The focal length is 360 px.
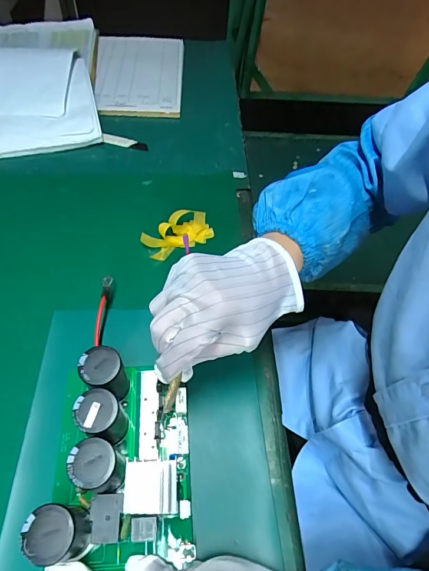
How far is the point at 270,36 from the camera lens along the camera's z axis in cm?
81.8

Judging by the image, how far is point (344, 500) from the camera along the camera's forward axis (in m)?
0.384

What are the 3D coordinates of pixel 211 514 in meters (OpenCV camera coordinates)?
(-0.002, 0.195, 0.290)

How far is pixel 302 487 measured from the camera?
398mm

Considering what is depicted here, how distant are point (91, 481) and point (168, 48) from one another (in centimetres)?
83.6

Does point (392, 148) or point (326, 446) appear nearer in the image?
point (392, 148)

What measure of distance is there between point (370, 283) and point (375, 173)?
0.433m

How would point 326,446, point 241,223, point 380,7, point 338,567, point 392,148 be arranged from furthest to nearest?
point 380,7
point 241,223
point 326,446
point 392,148
point 338,567

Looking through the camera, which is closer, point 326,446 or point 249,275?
point 249,275

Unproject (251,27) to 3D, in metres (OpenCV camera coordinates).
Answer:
(0.076, -0.547, 0.814)

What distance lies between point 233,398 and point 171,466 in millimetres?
100

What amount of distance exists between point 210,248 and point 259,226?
0.401 ft

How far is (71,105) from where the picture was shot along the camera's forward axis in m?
0.565

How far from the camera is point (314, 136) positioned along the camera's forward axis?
105.9 cm

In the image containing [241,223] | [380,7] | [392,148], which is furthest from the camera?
[380,7]

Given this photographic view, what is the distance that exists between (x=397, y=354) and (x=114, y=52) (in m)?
0.777

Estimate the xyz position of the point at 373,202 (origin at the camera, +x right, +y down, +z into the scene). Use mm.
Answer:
(161, -83, 383)

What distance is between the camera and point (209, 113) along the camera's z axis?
0.667 m

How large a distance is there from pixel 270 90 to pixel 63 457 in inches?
37.54

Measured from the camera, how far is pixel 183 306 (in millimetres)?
275

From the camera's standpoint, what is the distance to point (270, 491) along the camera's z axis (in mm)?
299

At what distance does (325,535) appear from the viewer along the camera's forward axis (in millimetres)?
351

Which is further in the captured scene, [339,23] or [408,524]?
[339,23]
